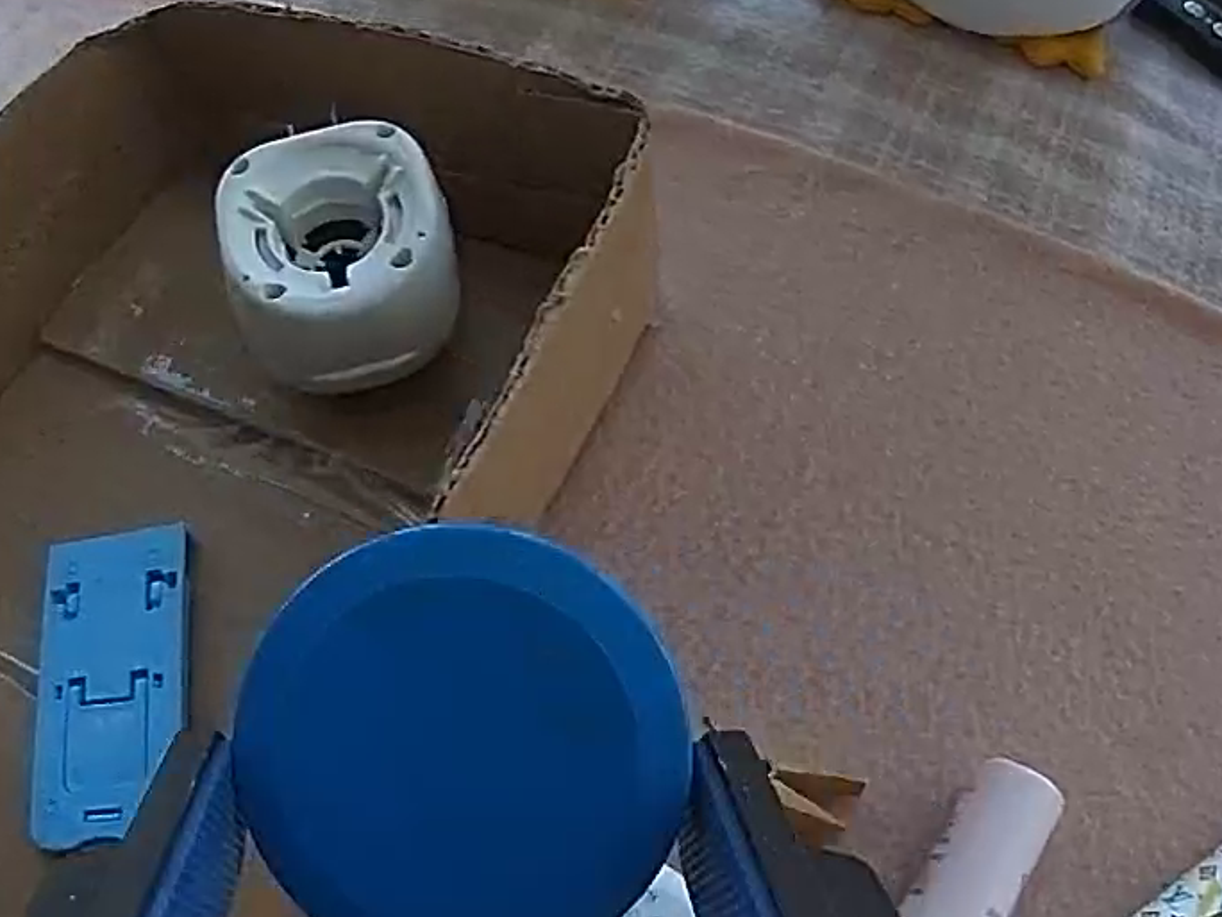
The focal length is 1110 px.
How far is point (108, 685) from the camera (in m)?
0.234
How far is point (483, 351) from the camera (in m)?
0.274
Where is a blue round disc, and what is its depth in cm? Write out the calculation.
Location: (456, 726)
Opposite edges: (235, 734), (688, 764)
Apparent size = sqrt((688 - 235)^2 + (764 - 734)^2) = 454 px
Physical size: about 4.7 cm
Distance = focal length * physical size / apparent size = 1110 * 4.7 / 454 = 11.5 cm
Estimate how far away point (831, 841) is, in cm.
20.5
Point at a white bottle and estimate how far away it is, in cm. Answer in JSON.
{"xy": [1003, 823], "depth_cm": 18.4}
